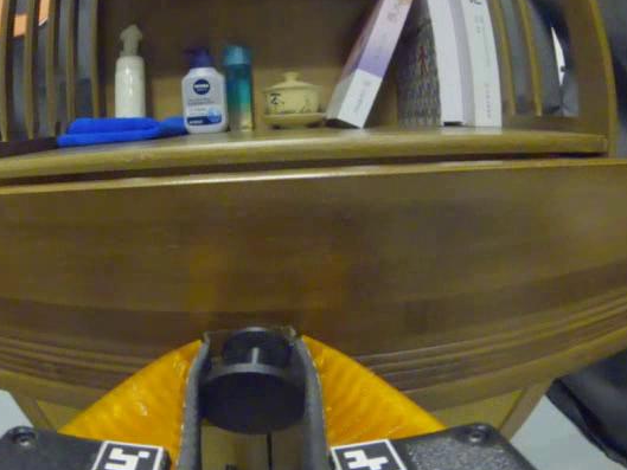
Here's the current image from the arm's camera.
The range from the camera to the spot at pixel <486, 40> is 33.8 cm.
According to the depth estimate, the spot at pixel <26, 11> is 26.8 cm from the camera.
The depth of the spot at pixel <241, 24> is 47.5 cm.
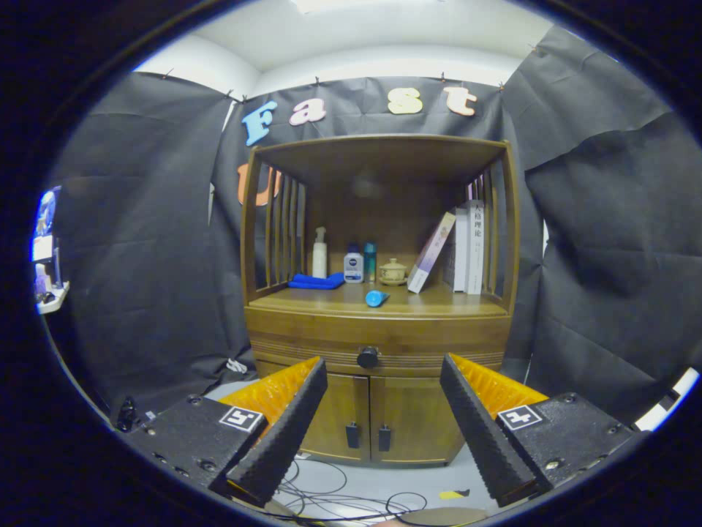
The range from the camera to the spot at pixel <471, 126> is 89.4 cm.
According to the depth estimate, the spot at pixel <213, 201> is 113.6 cm from the camera.
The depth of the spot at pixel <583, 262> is 56.1 cm.
